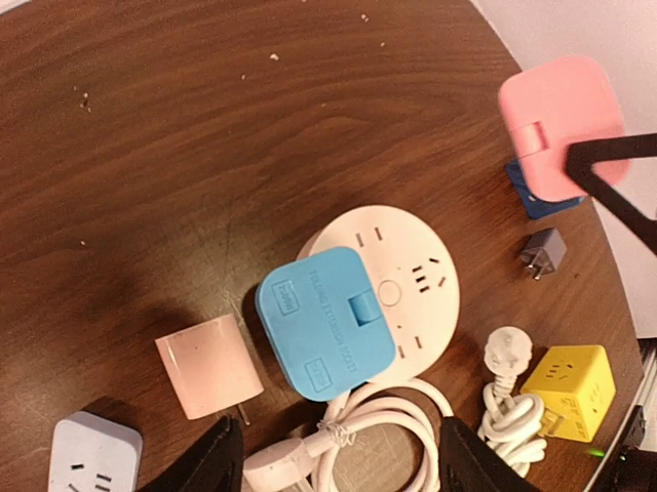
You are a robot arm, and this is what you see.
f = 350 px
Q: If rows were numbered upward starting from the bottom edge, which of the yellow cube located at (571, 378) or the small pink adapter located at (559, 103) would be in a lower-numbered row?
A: the yellow cube
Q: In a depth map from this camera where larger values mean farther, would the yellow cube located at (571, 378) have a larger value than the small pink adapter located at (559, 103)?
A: yes
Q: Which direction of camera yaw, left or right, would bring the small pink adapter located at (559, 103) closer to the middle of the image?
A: right
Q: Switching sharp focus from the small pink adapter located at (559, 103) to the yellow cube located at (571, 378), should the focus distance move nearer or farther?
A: farther
